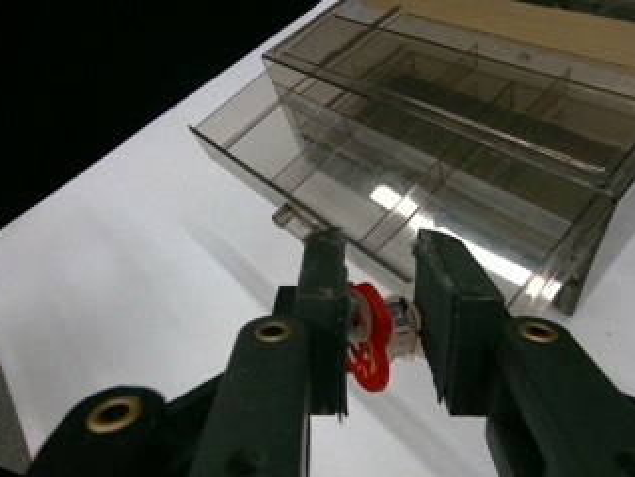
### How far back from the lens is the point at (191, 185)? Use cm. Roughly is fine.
About 41cm

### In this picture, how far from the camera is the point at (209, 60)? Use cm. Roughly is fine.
About 105cm

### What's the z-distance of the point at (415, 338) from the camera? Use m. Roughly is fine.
About 0.09m

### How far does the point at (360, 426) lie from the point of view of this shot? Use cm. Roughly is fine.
About 24cm

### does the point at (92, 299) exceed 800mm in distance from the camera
No

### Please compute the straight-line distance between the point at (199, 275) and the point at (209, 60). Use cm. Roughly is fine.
About 86cm

